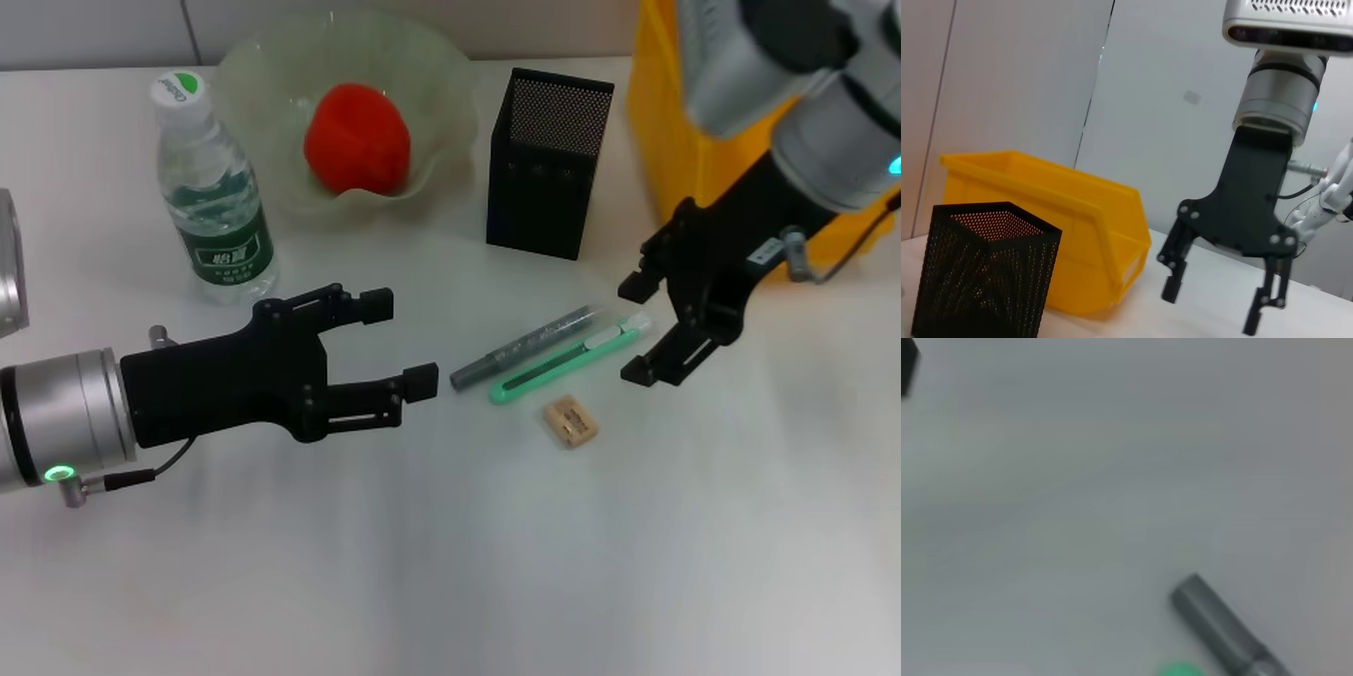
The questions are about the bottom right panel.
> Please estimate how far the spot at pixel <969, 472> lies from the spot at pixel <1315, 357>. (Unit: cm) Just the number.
12.9
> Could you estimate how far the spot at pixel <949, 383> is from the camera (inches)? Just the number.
13.1
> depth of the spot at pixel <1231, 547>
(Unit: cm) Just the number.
30.8
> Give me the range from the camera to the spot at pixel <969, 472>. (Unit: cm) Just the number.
31.7
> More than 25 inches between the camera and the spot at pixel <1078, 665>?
no
